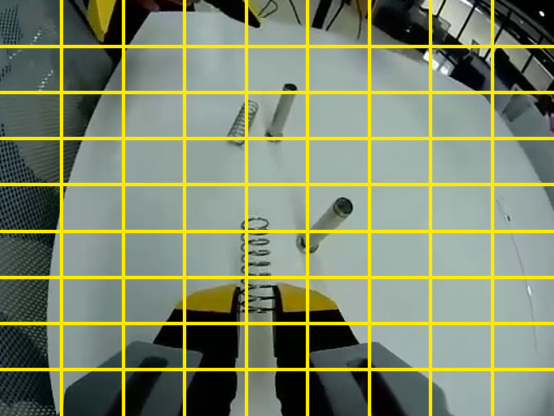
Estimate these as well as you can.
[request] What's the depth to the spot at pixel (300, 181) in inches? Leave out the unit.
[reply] 8.5
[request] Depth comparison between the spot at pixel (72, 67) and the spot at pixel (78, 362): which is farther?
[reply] spot at pixel (72, 67)
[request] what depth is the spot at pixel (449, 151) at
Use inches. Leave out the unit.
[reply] 13.2
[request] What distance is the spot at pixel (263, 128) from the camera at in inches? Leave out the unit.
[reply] 9.3
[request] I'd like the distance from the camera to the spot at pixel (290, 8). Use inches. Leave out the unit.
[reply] 88.9
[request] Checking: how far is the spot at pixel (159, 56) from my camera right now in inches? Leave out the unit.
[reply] 10.3
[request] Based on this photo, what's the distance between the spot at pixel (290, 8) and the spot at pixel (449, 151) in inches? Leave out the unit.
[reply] 114.3
